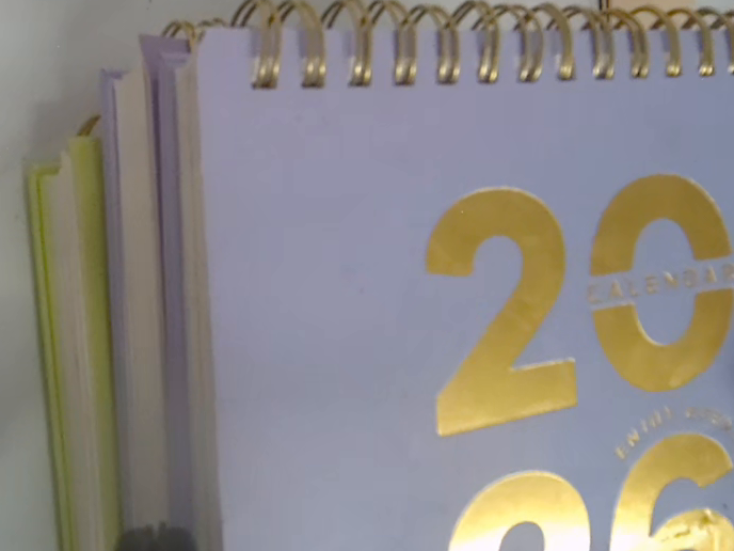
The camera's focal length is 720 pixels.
The photo places the surface at (370, 453) at a depth of 11.4 centimeters.
Out of the surface at (483, 110) and the surface at (255, 276), closest to the camera is the surface at (255, 276).
The actual distance between the surface at (483, 110) and the surface at (617, 208) is close to 3.0 centimeters.
Out of the surface at (230, 90) and the surface at (617, 208), the one further from the camera is the surface at (617, 208).
The distance separating the surface at (149, 386) and the surface at (370, 453) is roughly 3.4 centimeters.
From the surface at (255, 276) to the surface at (482, 119) it is 4.5 centimeters.
The camera is separated from the surface at (149, 386) by 11.1 centimeters.
In this image, the depth of the surface at (482, 119) is roughly 12.2 centimeters.
